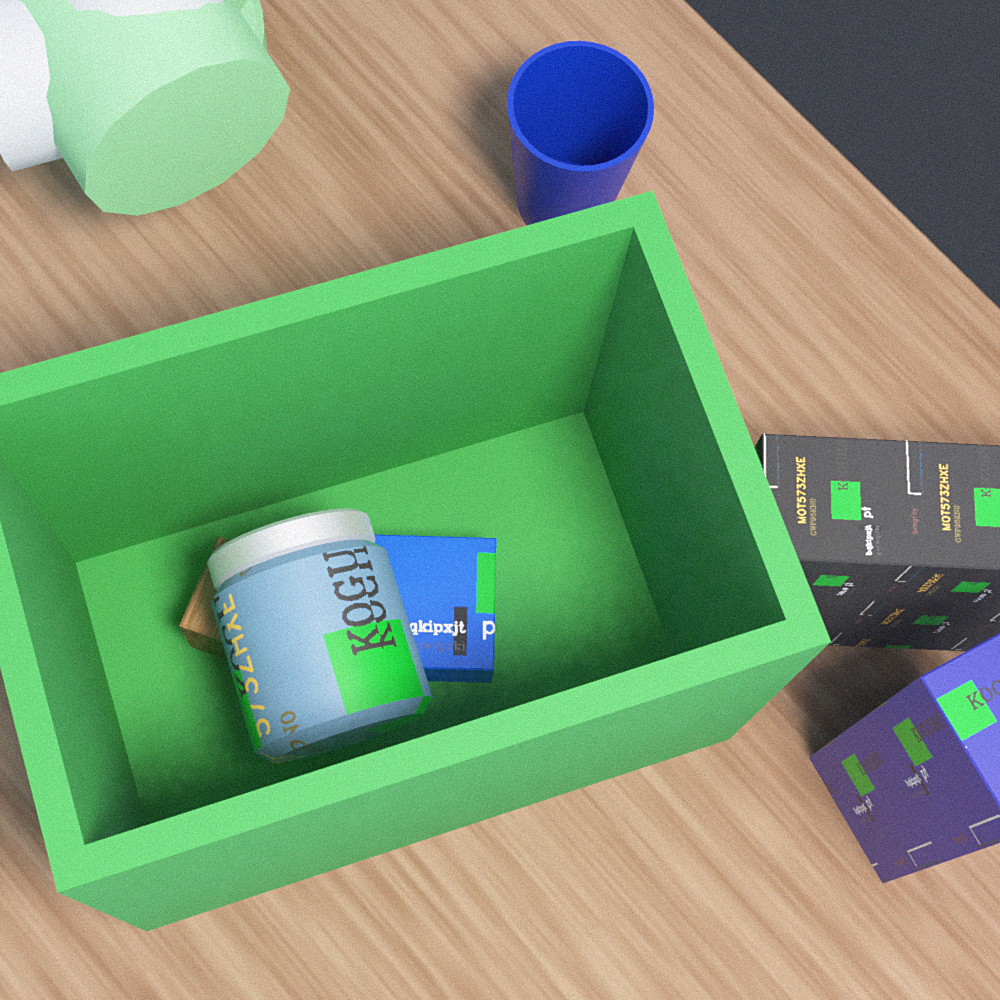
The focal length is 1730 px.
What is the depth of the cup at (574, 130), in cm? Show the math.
True size ~ 7.1 cm
Edge pixels: (511, 137), (651, 122)
Size in the image = sqrt((651 - 511)**2 + (137 - 122)**2) = 141 px
Distance = focal length * true size / size in the image = 1730 * 7.1 / 141 = 87.1 cm
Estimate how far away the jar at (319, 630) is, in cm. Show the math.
True size ~ 8.1 cm
Edge pixels: (227, 659), (403, 605)
Size in the image = sqrt((403 - 227)**2 + (659 - 605)**2) = 184 px
Distance = focal length * true size / size in the image = 1730 * 8.1 / 184 = 76.2 cm
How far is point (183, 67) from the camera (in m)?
0.763
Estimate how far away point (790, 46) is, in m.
1.403
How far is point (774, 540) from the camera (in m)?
0.671
